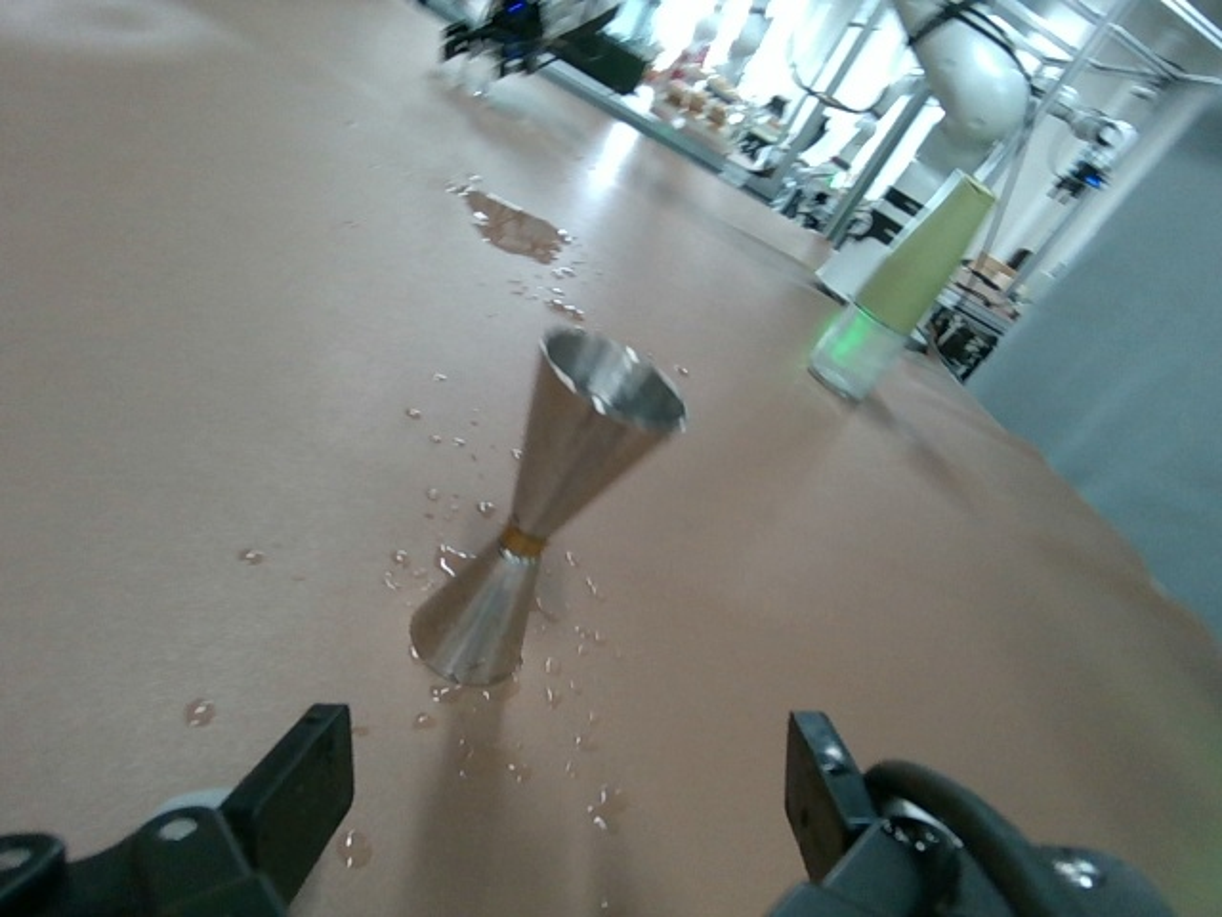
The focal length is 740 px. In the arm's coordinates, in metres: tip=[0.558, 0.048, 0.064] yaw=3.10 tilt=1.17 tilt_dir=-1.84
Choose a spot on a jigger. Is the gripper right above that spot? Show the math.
Jigger: at (604, 405)
Where the gripper would land: (465, 896)
Gap right in the image ≈ -0.016 m (measured parallel to the ground, though from here the point appears right of the landing spot)
Gap up in the image ≈ 0.068 m
Image right, in the arm's axes = (cos(yaw), sin(yaw)) = (cos(3.10), sin(3.10)) = (-0.999, 0.042)
Image up, in the arm's axes = (-sin(yaw), cos(yaw)) = (-0.042, -0.999)
Move = gap right × image right + gap up × image up = -0.016 × (-0.999, 0.042) + 0.068 × (-0.042, -0.999) = (0.013, -0.069) m
Target = tip + move = (0.558, 0.048) + (0.013, -0.069) = (0.571, -0.021) m
Length of the move = √(0.013² + (-0.069)²) = 0.070 m
Lined up (within 0.02 m)? 0.070 ≥ 0.02, so no
